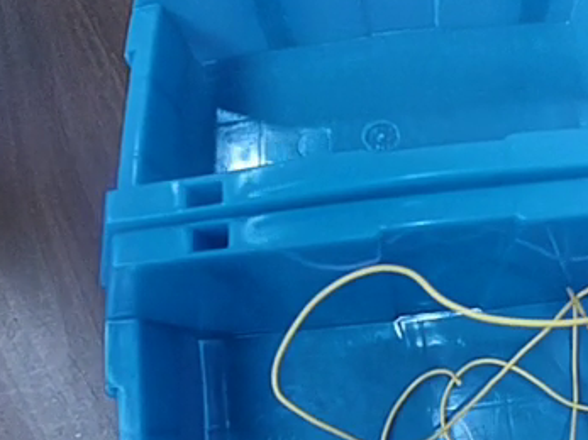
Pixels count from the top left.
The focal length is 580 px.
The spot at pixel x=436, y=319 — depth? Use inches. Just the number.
9.5
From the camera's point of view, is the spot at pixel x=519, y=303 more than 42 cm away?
No.
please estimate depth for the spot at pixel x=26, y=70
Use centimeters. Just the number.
35.5
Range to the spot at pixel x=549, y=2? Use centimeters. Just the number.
26.4
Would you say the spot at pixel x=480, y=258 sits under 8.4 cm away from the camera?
No.
